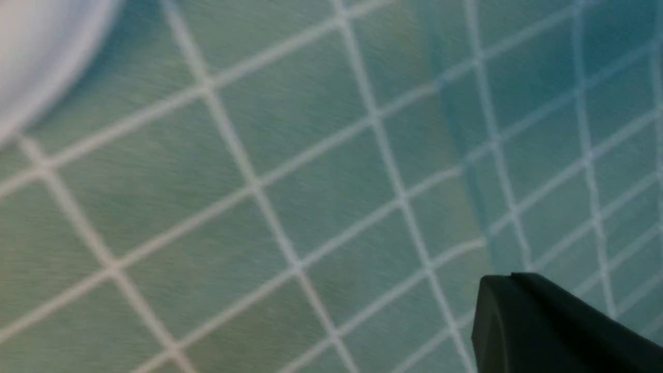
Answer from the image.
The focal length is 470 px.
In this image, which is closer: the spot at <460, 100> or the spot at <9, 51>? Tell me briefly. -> The spot at <9, 51>.
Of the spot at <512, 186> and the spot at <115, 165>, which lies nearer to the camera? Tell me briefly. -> The nearer one is the spot at <115, 165>.
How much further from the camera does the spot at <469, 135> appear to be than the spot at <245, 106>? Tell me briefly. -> Something like 4.8 cm.
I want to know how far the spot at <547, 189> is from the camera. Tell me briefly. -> 25.1 cm or so.
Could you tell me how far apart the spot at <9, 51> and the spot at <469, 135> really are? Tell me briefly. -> ~17.5 cm
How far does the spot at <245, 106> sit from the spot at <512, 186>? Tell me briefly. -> About 14.4 cm.
